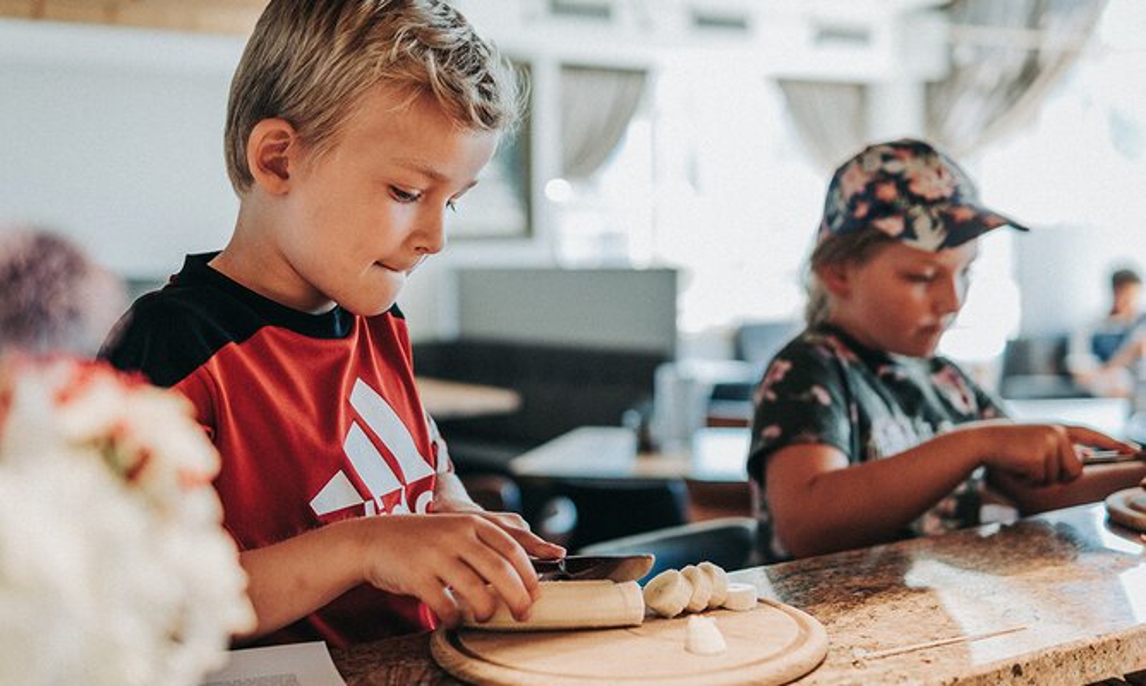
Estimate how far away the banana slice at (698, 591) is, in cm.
100.1
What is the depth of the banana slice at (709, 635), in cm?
88.5
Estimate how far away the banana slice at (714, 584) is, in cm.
101.1
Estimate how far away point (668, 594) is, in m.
0.989
